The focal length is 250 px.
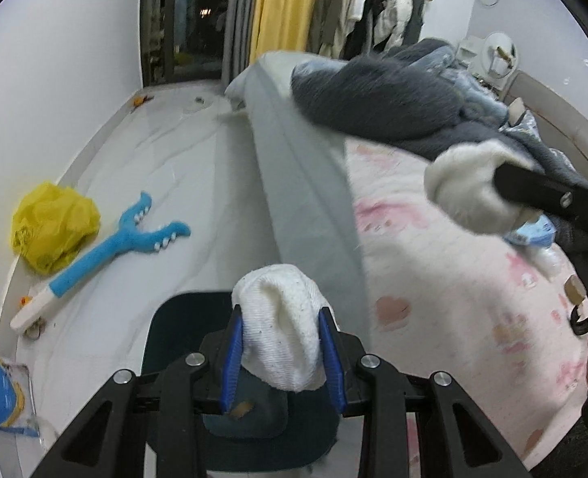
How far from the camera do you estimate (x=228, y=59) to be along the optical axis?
1.414 metres

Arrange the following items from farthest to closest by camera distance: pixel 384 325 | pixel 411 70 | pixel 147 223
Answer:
pixel 147 223
pixel 411 70
pixel 384 325

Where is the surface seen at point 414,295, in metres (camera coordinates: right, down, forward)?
(0.094, 0.043, 0.175)

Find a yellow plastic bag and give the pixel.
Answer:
(54, 224)

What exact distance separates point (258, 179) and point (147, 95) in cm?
157.2

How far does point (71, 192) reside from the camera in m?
0.588

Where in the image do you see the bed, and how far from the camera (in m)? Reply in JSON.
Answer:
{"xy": [466, 305], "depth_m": 0.151}

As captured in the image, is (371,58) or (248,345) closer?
(248,345)

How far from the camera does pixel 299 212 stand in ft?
1.193

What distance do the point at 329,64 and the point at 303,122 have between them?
0.115 m

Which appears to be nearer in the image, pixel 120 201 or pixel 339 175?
pixel 339 175

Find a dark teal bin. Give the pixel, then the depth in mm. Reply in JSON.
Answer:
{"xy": [177, 346], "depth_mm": 325}

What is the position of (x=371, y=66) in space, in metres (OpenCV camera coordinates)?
(0.094, -0.204, 0.234)

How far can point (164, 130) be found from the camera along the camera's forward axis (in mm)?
1169

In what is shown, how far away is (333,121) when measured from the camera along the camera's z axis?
0.989 ft

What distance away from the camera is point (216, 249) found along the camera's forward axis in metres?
0.696

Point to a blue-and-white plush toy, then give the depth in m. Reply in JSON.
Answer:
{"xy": [113, 248], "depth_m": 0.582}

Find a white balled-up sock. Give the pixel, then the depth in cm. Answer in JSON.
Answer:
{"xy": [283, 326], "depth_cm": 10.5}

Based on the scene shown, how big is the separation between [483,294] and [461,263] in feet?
0.109

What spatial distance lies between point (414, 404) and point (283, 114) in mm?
521

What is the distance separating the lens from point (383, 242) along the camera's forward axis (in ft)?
0.686

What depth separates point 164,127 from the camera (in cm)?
119.3
